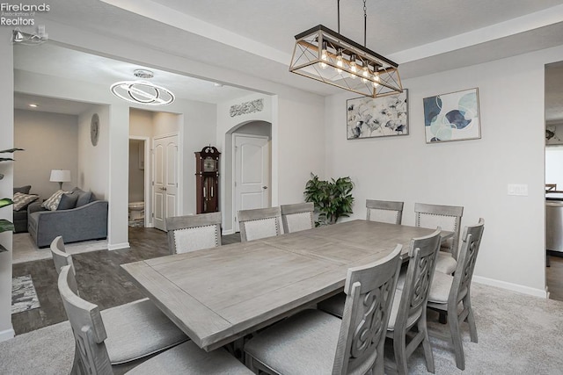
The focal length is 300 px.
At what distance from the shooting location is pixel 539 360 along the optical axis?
2.05 meters

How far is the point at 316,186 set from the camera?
4641 mm

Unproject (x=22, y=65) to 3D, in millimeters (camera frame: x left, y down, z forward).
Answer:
(3333, -1573, 3914)

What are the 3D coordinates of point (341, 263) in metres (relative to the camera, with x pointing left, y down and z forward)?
(-0.36, 0.45, 1.82)

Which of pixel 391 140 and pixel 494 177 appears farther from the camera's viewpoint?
pixel 391 140

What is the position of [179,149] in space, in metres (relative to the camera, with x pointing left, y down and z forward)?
(1.99, -0.74, 5.96)

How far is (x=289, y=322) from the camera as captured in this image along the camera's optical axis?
1565 millimetres

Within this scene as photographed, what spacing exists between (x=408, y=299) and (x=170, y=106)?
5.29 meters

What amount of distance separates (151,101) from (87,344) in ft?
13.4

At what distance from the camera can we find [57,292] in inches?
129

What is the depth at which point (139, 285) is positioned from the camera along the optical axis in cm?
148

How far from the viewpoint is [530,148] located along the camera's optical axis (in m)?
3.19

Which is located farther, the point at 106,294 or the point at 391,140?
the point at 391,140

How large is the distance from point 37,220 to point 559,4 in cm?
718

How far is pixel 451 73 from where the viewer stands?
3684 mm

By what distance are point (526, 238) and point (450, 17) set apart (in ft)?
7.89

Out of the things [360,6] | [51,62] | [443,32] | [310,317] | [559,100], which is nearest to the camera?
[310,317]

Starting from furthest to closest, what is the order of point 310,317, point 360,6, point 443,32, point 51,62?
1. point 51,62
2. point 443,32
3. point 360,6
4. point 310,317

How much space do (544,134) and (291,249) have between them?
2945 mm

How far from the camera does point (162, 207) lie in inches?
263

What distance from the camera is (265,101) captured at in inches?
203

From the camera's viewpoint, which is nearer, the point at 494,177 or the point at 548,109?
the point at 494,177

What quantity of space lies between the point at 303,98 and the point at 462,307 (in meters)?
3.37
